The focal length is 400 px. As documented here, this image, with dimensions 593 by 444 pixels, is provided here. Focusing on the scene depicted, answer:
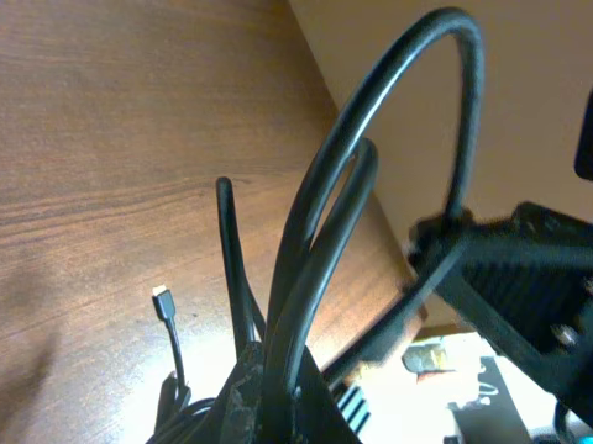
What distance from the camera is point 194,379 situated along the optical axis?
1.343 ft

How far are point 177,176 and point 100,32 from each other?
0.631 ft

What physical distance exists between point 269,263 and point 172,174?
178 millimetres

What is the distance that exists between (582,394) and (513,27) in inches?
28.47

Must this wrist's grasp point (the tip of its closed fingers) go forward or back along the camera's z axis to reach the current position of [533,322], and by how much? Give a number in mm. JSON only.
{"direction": "forward", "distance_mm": 60}

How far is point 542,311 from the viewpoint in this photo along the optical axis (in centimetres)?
15.4

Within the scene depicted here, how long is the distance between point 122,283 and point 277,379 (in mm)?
354

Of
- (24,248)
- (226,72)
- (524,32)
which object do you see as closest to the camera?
(24,248)

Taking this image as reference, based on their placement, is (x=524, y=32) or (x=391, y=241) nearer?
(x=524, y=32)

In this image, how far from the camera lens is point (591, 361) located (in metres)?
0.154

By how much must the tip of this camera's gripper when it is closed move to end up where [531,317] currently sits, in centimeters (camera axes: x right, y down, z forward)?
(9.4, 0.3, 5.9)

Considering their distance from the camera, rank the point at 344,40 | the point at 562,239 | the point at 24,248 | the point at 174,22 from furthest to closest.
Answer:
1. the point at 344,40
2. the point at 174,22
3. the point at 24,248
4. the point at 562,239

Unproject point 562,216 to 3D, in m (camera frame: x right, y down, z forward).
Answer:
(0.110, -0.002, 0.169)

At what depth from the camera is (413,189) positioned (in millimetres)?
842

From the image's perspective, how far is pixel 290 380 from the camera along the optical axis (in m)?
0.074

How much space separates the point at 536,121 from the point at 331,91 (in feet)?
1.318

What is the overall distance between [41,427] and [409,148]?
0.749 metres

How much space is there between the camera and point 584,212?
27.38 inches

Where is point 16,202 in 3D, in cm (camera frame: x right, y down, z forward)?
(-24.2, -1.7, 33.6)

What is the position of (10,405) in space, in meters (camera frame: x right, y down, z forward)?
(-0.213, 0.136, 0.288)

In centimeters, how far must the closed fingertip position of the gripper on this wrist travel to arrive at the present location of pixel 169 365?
34.1

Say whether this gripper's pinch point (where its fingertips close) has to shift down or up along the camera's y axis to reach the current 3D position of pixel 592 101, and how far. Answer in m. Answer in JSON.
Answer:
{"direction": "up", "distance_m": 0.087}

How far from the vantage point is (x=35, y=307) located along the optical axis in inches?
12.64

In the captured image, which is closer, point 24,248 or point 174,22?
point 24,248

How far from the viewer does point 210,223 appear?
495 millimetres

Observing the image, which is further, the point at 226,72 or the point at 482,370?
the point at 482,370

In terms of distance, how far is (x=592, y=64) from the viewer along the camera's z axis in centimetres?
65.2
